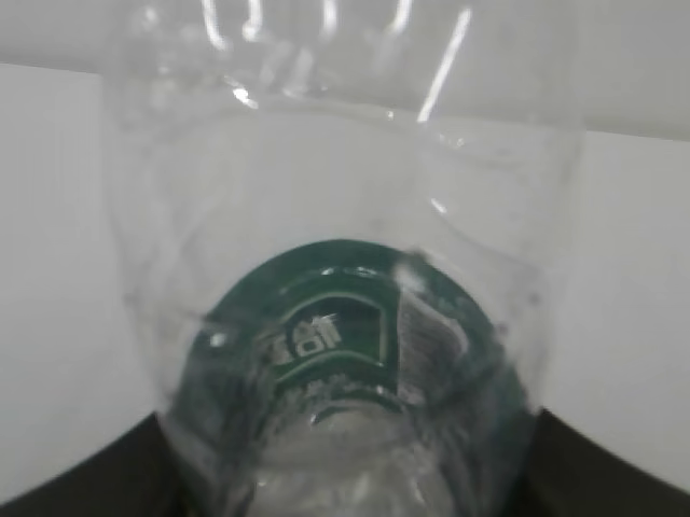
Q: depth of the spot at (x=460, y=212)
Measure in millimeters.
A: 251 mm.
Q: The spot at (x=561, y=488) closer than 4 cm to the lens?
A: Nope.
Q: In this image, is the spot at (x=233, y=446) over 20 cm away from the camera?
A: Nope.
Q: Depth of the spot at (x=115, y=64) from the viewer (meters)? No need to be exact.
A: 0.36 m.
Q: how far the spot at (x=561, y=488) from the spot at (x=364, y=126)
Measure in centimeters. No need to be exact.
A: 28 cm.
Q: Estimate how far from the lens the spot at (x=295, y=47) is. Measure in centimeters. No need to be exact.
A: 34 cm.
